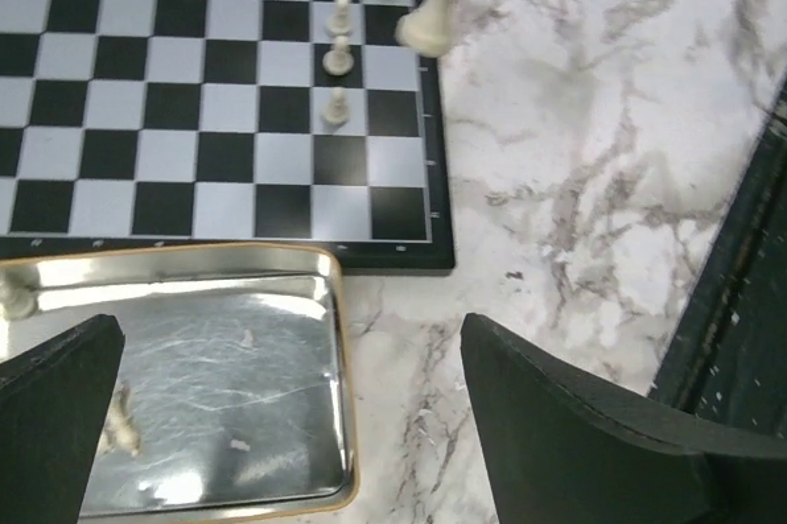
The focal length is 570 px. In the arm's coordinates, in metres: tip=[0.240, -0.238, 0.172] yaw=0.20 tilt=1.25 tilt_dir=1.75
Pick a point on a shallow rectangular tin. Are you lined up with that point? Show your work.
Shallow rectangular tin: pixel (227, 308)
Going straight down, the gripper lands at: (285, 401)
Offset right in the picture ≈ -0.031 m
Offset up in the picture ≈ 0.048 m
Picture right, in the arm's axes = (cos(yaw), sin(yaw)) = (cos(0.20), sin(0.20)) = (0.980, 0.199)
Picture up, in the arm's axes = (-sin(yaw), cos(yaw)) = (-0.199, 0.980)
Move = offset right × picture right + offset up × picture up = -0.031 × (0.980, 0.199) + 0.048 × (-0.199, 0.980) = (-0.040, 0.041) m
Goal = tip + move = (0.240, -0.238) + (-0.040, 0.041) = (0.200, -0.197) m
Length of the move = √((-0.040)² + 0.041²) = 0.057 m
Lined up (within 0.02 m)? 0.057 ≥ 0.02, so no
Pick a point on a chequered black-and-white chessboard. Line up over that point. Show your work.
Chequered black-and-white chessboard: pixel (137, 135)
Going straight down, the gripper lands at: (285, 401)
Offset right in the picture ≈ -0.084 m
Offset up in the picture ≈ 0.143 m
Picture right, in the arm's axes = (cos(yaw), sin(yaw)) = (cos(0.20), sin(0.20)) = (0.980, 0.199)
Picture up, in the arm's axes = (-sin(yaw), cos(yaw)) = (-0.199, 0.980)
Move = offset right × picture right + offset up × picture up = -0.084 × (0.980, 0.199) + 0.143 × (-0.199, 0.980) = (-0.111, 0.123) m
Goal = tip + move = (0.240, -0.238) + (-0.111, 0.123) = (0.129, -0.115) m
Length of the move = √((-0.111)² + 0.123²) = 0.166 m
Already lined up (within 0.02 m)? 0.166 ≥ 0.02, so no
